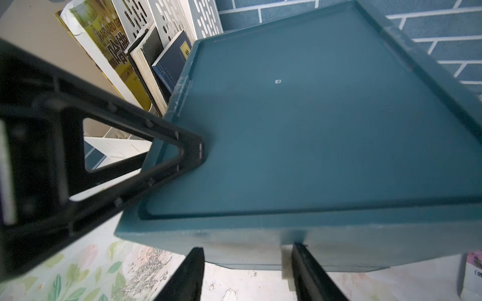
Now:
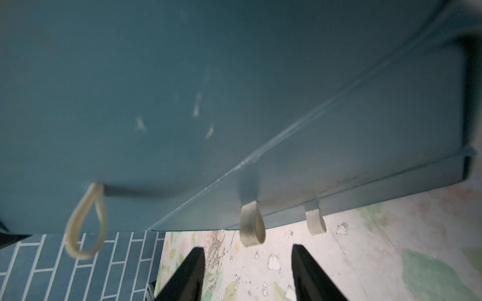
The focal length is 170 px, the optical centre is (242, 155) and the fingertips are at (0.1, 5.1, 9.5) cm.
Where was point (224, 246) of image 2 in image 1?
[167, 269]
